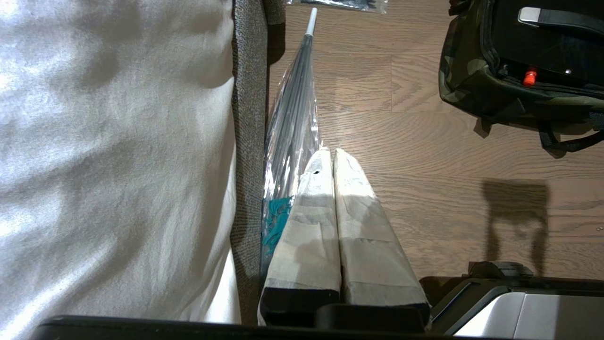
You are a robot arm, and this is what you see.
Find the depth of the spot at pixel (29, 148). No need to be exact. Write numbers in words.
ten centimetres
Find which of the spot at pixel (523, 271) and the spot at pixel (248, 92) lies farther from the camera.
the spot at pixel (523, 271)
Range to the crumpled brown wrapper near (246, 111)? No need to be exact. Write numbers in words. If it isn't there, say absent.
absent
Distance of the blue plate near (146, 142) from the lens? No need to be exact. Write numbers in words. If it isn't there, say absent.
absent
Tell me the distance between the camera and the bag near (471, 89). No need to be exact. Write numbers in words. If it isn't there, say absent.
fifty-seven centimetres
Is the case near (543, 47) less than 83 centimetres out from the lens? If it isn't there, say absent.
yep
